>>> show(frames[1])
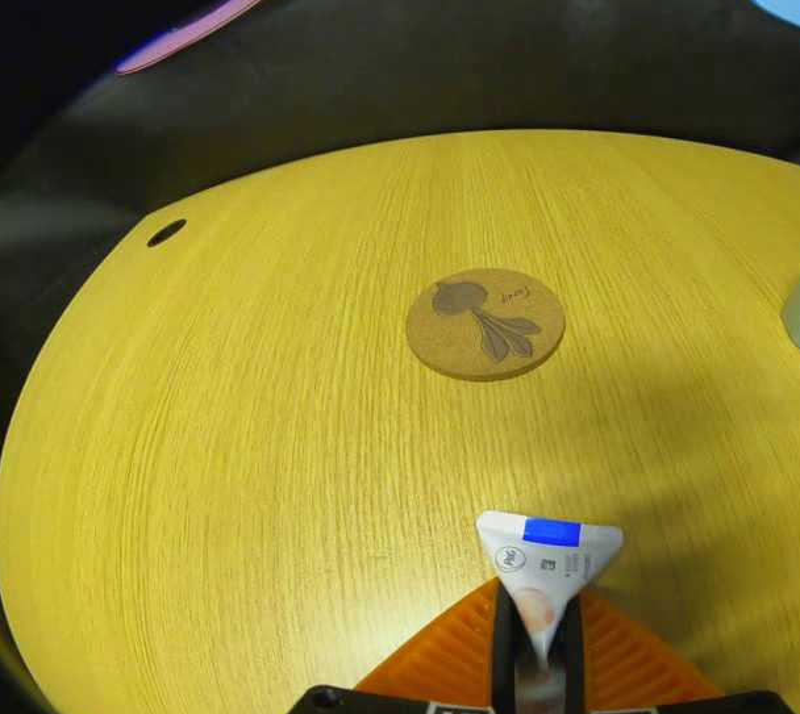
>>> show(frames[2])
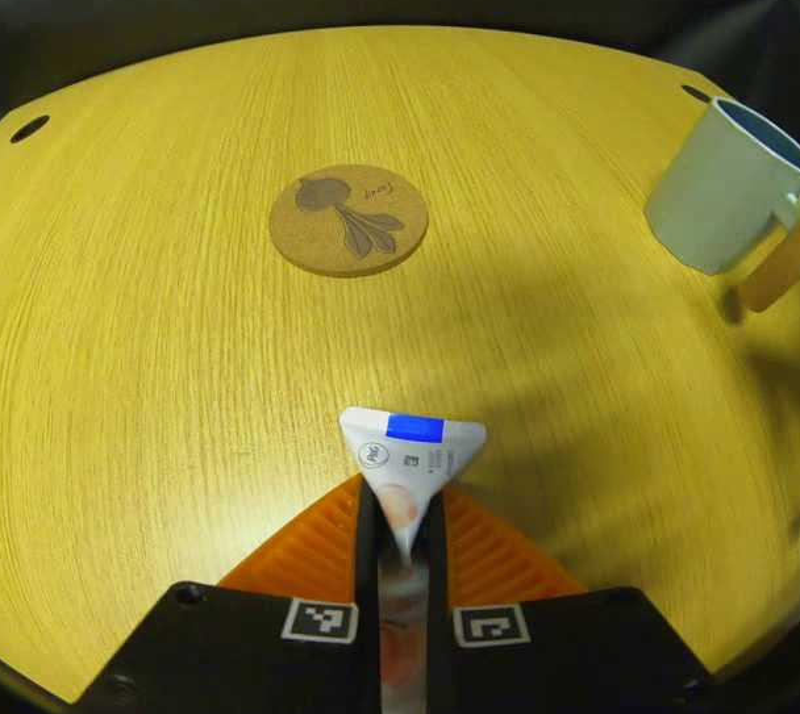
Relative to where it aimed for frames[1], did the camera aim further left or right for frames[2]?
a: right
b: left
a
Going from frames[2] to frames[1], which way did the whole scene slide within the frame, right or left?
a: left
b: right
b
